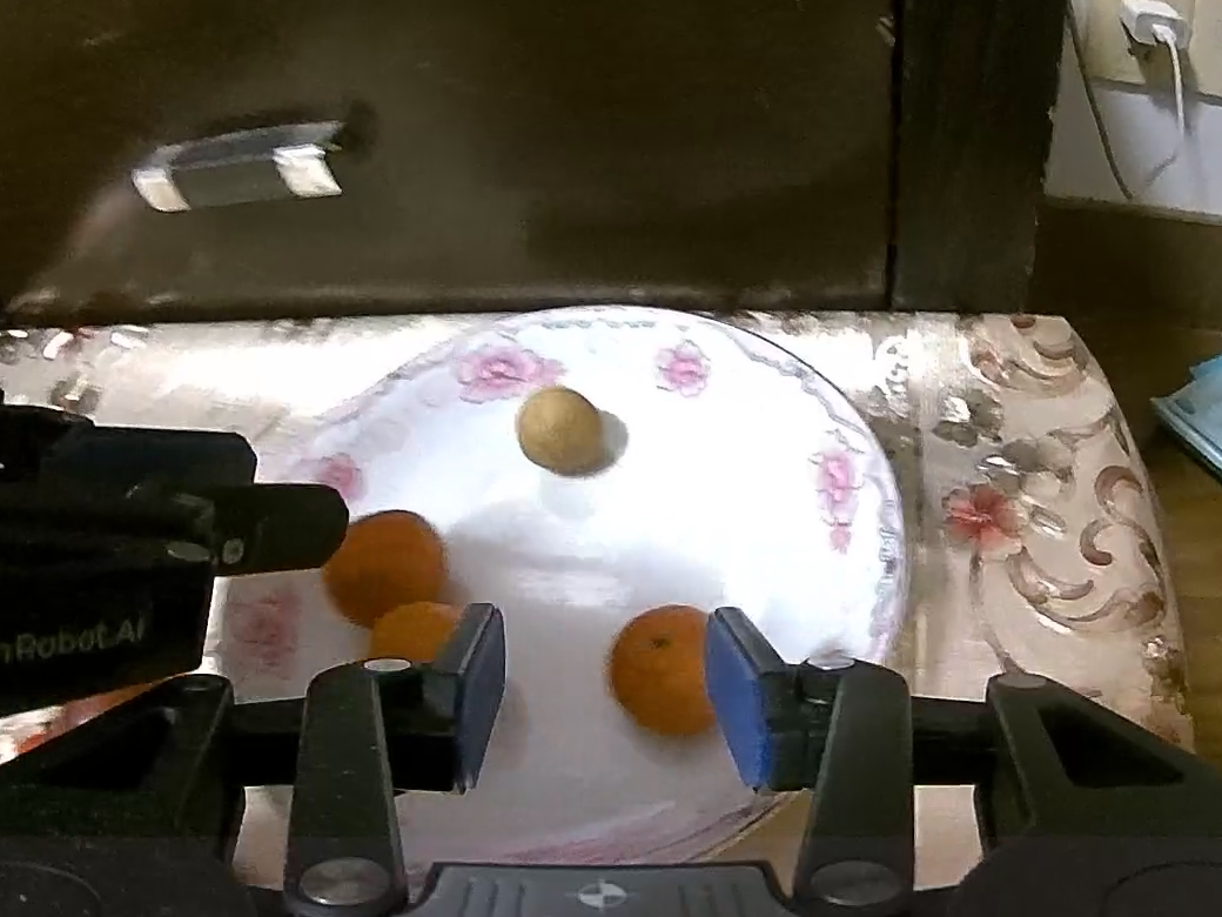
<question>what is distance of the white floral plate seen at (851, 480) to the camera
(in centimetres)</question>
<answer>21.7 cm</answer>
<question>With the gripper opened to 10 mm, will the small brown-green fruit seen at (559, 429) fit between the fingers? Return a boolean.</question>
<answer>false</answer>
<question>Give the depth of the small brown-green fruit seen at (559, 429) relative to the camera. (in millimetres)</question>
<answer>253 mm</answer>
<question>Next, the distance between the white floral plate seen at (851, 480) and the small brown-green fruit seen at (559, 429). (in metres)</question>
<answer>0.085 m</answer>
